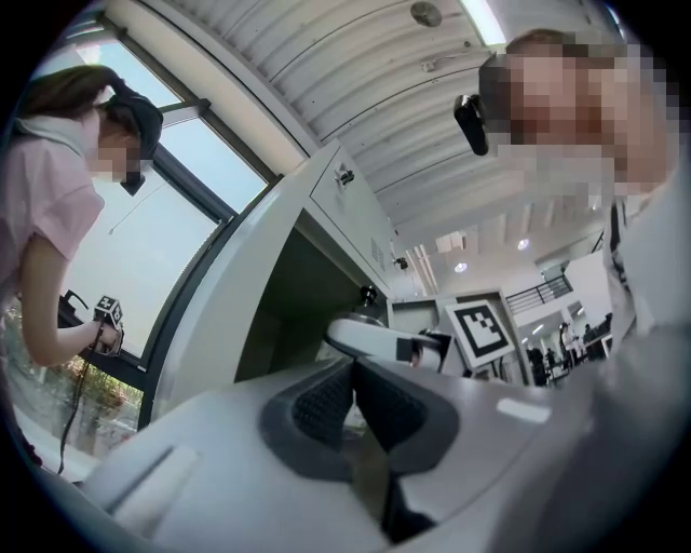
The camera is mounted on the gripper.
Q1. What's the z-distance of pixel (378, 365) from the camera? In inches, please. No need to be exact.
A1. 4 in.

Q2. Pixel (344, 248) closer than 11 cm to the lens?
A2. No.

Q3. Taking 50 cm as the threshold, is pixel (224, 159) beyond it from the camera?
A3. Yes.

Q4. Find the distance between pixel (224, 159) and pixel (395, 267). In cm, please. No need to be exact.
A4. 133 cm.

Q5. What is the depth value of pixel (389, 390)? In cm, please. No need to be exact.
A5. 7 cm.

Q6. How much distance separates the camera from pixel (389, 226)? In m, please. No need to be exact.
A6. 0.62 m.

